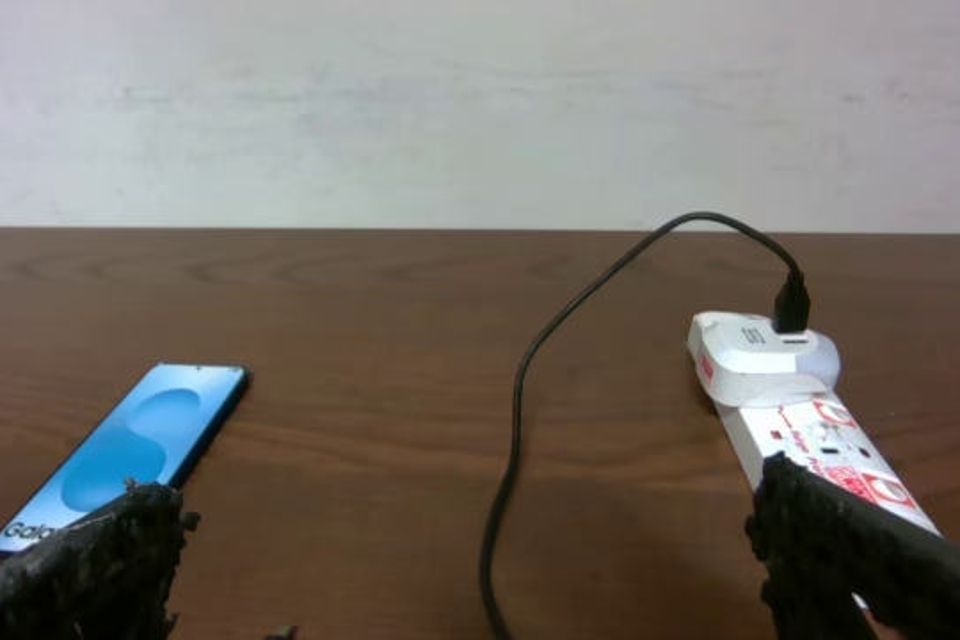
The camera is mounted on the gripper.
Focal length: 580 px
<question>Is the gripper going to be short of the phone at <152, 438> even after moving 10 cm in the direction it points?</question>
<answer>yes</answer>
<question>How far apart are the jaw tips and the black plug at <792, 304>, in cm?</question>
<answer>30.5 cm</answer>
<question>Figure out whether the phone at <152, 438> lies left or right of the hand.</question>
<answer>left</answer>
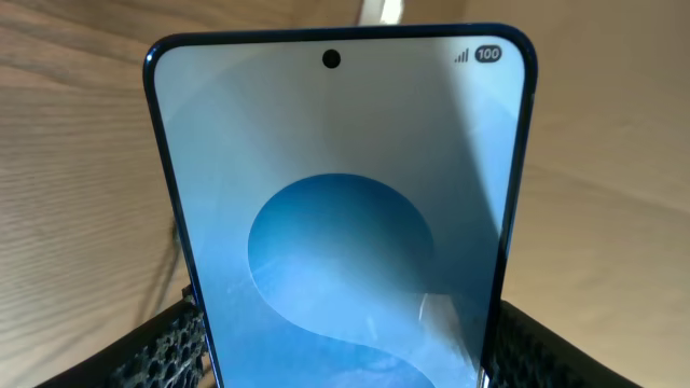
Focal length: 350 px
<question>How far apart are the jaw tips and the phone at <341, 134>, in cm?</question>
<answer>5.1 cm</answer>
